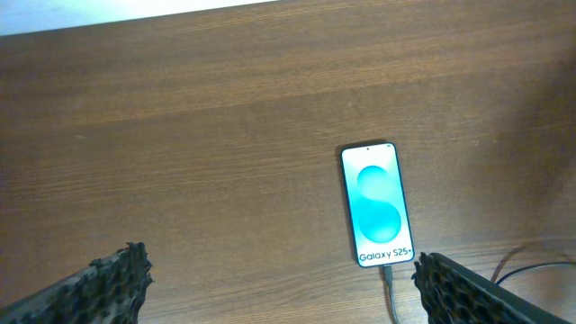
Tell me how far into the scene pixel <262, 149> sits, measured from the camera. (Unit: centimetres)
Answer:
I'd say 40.8 cm.
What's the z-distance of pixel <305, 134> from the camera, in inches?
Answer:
Looks like 16.2 in.
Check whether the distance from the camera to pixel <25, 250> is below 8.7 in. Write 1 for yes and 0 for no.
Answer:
0
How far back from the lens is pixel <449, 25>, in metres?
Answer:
Depth: 0.433 m.
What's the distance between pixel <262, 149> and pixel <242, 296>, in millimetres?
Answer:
The distance is about 197 mm.
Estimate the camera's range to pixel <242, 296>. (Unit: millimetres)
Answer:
383 mm.
